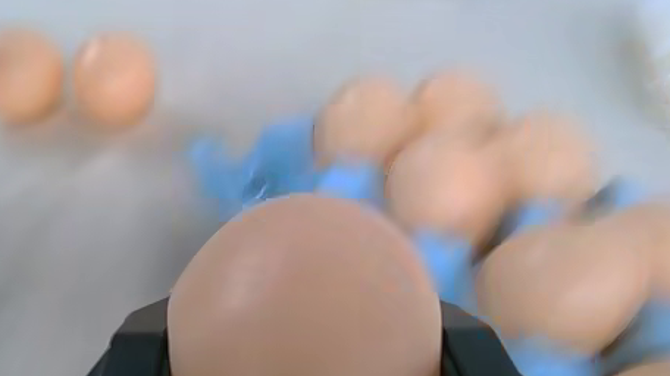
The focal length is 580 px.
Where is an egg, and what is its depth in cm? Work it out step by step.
Location: (306, 319)
Endpoints: (171, 370), (438, 370)
Apparent size = 438 - 171 = 267 px
Actual size ≈ 3.3 cm
Distance from the camera = focal length × actual size / apparent size = 580 × 3.3 / 267 = 7.2 cm
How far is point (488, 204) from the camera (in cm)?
18.0
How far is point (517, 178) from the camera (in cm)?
19.4
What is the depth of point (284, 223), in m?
0.076
